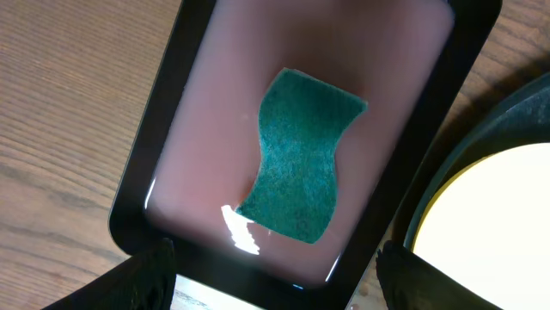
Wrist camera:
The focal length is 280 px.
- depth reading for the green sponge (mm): 201
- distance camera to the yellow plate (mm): 228
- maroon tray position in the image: <215, 95>
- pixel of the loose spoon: loose spoon not visible
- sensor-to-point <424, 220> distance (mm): 220
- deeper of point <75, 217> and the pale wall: not found
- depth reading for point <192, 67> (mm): 218
